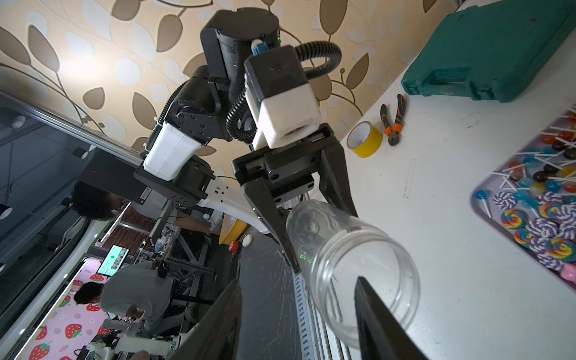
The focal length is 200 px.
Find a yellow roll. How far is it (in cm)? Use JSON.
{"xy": [364, 138], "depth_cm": 60.6}
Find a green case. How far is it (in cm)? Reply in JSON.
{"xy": [489, 48], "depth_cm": 36.9}
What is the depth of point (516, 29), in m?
0.345
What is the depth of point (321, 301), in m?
0.107
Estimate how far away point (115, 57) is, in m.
0.601
